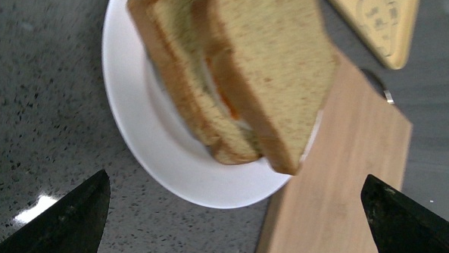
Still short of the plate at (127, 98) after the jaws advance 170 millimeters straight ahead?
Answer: no
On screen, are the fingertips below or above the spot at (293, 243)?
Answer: above
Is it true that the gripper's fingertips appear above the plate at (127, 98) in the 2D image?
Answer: no
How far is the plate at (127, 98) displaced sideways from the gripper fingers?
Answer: left: 52 millimeters
